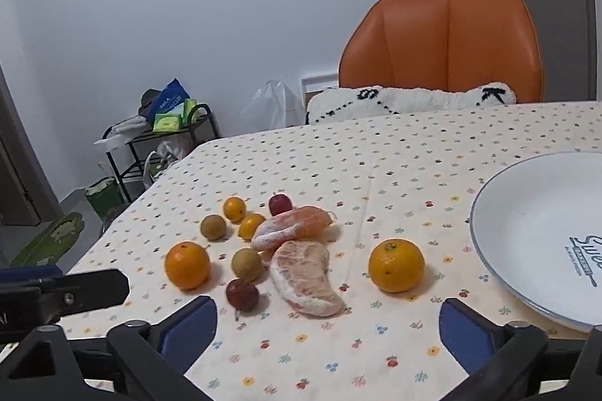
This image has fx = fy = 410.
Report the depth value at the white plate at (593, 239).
26.8 cm.
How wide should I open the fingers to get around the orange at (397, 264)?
3.9 cm.
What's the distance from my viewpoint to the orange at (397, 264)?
27.1 cm.
